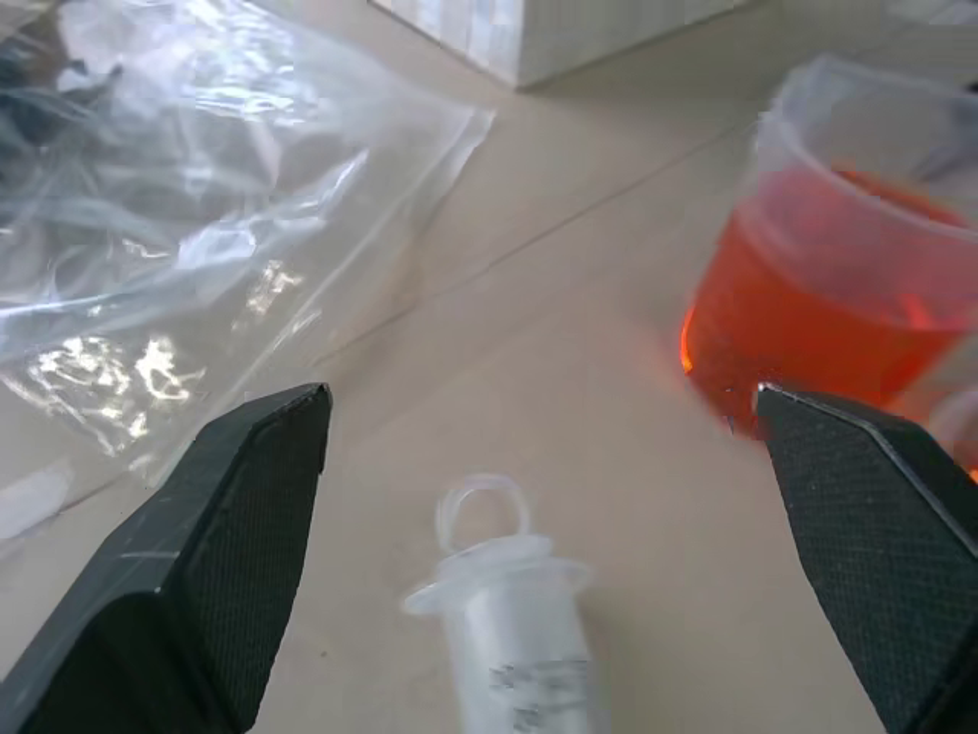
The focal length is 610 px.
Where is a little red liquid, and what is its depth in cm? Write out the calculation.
Position in the image: (738, 328)
Endpoints: (697, 299), (894, 396)
Span in pixels = √((894 - 697)² + (396 - 299)²) = 220 px
Physical span ≈ 7.3 cm
Depth = focal length × physical span / span in pixels = 610 × 7.3 / 220 = 20.2 cm
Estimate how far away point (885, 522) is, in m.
0.07
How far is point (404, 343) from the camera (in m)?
0.23
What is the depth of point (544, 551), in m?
0.17
